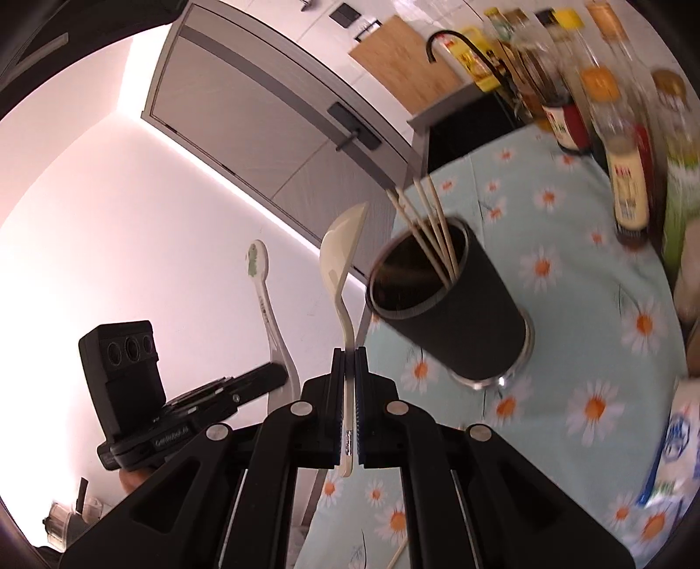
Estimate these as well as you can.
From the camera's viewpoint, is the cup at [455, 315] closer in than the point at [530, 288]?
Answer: yes
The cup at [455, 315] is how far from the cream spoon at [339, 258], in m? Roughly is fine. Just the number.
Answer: 0.10
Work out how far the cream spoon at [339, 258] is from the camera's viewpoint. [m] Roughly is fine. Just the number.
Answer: 0.12
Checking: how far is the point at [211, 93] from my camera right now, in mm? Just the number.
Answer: 950
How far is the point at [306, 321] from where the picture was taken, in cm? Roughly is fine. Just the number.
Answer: 166
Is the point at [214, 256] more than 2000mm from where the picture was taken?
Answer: no
